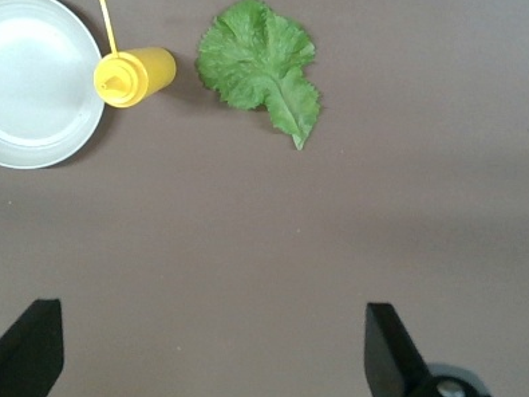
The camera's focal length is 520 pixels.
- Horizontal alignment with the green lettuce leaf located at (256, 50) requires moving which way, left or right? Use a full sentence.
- The side of the gripper that the green lettuce leaf located at (256, 50) is on is the right.
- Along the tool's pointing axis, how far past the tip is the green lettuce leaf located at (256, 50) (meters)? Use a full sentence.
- For the fingertips to be even with the green lettuce leaf located at (256, 50), the arm must advance 0.409 meters.
